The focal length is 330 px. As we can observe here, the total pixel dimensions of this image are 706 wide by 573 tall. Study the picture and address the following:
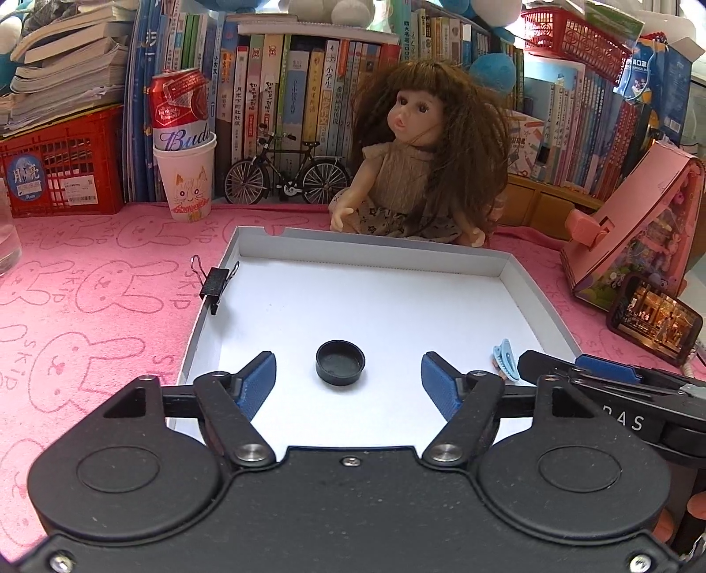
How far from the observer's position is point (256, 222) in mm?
384

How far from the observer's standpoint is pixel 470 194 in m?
0.331

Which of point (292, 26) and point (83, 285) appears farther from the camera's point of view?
point (292, 26)

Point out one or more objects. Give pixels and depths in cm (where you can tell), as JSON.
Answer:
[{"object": "shallow white box tray", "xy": [375, 256], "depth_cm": 32.9}, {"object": "black binder clip", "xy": [216, 284], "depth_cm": 22.6}, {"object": "doll", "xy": [424, 154], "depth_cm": 33.5}, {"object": "light blue hair clip", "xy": [505, 358], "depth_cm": 24.3}, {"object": "black round cap", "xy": [340, 362], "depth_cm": 22.5}, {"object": "red crate", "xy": [58, 172]}]

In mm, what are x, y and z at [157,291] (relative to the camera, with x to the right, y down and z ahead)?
(-173, 12, 259)

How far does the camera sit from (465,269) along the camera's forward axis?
1.143 feet

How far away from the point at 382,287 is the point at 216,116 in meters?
0.310

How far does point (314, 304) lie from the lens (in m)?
0.278

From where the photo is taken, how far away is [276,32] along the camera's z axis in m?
0.319

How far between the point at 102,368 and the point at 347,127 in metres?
0.393

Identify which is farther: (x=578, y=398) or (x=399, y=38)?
(x=399, y=38)

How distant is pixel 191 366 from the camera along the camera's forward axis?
17.8 cm

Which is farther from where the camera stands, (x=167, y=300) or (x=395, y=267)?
(x=395, y=267)

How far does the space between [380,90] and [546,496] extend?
0.379 meters

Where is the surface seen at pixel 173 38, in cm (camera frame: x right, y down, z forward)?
(-21.5, -29.1, 27.6)

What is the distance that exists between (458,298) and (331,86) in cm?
31.0

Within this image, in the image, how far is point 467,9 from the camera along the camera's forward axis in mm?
342

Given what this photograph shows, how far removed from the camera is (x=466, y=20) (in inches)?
14.00
